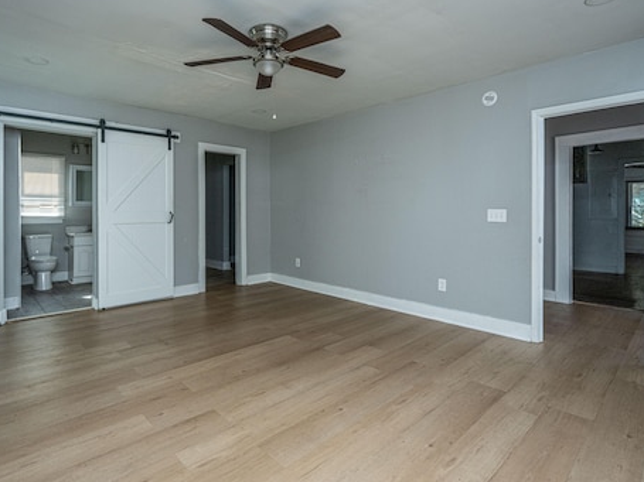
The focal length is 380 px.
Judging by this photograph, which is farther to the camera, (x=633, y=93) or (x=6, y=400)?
(x=633, y=93)

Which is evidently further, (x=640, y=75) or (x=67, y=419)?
(x=640, y=75)

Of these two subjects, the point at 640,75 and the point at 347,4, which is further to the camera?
the point at 640,75

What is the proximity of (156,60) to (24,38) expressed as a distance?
965 mm

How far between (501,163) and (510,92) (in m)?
0.68

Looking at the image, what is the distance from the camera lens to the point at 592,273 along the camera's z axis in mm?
7470

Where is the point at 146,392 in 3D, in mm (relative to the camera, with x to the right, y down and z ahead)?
(-1187, 1011, 2528)

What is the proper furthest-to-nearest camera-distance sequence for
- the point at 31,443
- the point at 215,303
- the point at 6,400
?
the point at 215,303 > the point at 6,400 > the point at 31,443

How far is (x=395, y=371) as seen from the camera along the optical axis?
2968mm

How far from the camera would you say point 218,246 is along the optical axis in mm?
7750

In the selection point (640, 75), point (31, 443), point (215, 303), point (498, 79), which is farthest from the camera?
point (215, 303)

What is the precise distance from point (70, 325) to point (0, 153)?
1.95 metres

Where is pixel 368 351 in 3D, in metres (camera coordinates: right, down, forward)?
(0.39, 0.95, 3.37)

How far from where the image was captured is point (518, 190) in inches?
146

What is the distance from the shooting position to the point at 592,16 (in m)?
2.63

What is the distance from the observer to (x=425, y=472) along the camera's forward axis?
1851 millimetres

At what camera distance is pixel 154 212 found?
4.90 meters

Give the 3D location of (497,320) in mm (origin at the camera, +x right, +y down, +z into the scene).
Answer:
(1726, 772, 3906)

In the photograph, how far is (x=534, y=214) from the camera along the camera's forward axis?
11.9 ft

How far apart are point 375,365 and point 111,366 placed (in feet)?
6.80

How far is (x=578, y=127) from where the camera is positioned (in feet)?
15.5

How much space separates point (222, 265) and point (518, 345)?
5.61 m

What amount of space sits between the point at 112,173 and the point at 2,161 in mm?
1081
